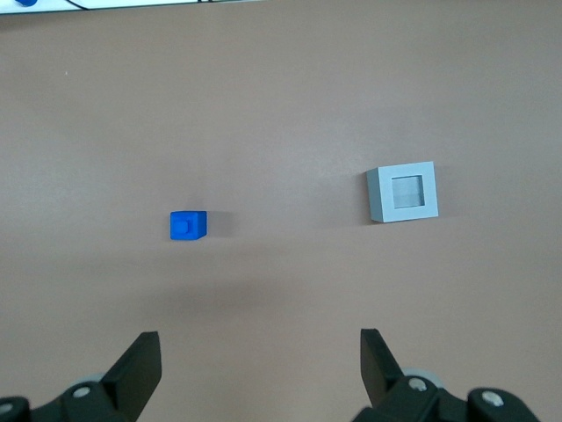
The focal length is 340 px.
### depth of the surface at x=59, y=332
(in cm) Digits only.
63.3

### depth of the surface at x=271, y=170
(in cm) Digits only.
62.3

### depth of the surface at x=260, y=267
(in cm) Digits only.
63.0

### depth of the surface at x=130, y=342
(in cm) Digits only.
63.4

